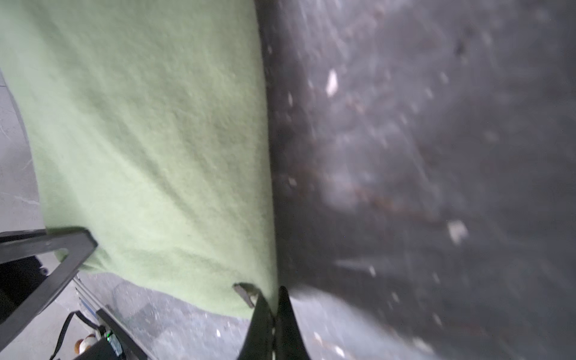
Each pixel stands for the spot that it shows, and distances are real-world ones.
**Between the spot at (x=374, y=315) and the spot at (x=318, y=346), what's the distance?**
about 4 cm

**Find the distance between the spot at (x=348, y=81) and the camera.**
about 7 cm

**The spot at (x=374, y=315) — depth?**
about 9 cm

